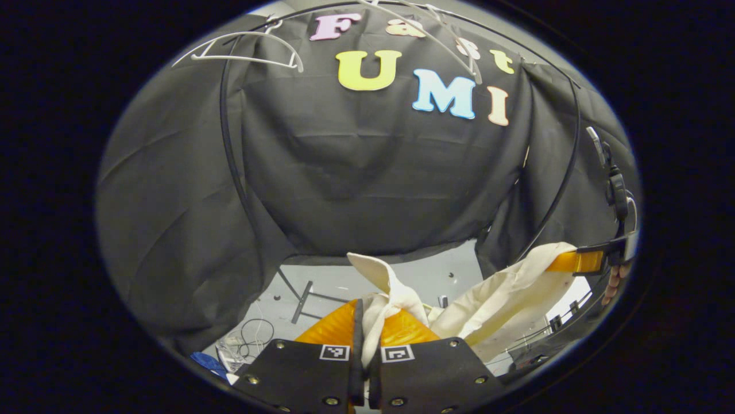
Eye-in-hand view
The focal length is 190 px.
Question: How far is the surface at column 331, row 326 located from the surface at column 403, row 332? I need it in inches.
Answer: Around 1.7 in.

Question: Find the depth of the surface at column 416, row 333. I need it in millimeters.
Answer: About 78 mm from the camera.

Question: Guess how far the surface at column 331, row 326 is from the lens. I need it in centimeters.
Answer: 8.7 cm, roughly.

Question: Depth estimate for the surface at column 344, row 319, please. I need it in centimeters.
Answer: Estimated at 9.6 cm.

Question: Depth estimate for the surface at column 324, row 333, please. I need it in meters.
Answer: Somewhere near 0.079 m.

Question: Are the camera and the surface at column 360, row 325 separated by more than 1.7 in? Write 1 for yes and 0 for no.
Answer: 1

